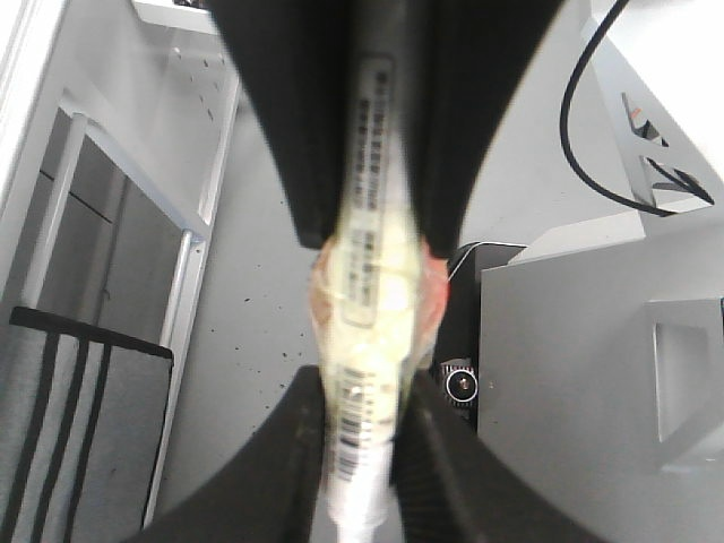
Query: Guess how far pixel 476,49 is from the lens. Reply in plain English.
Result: 6.7 cm, roughly.
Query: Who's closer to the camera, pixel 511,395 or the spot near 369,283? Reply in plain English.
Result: That's the spot near 369,283.
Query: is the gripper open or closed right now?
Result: Mostly closed, around an object
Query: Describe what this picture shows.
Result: A wrist-camera view of dark gripper fingers around a blurry, pale elongated object with dark printing, above a grey surface with metal frames, a black cable and grey panels.
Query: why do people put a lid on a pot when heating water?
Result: It traps heat and steam, so the water boils faster.
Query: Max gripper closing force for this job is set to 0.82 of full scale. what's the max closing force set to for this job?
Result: 0.82 of full scale
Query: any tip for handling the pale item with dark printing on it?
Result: Hold it firmly but gently near the middle, and keep it clear of the metal frame as you move.
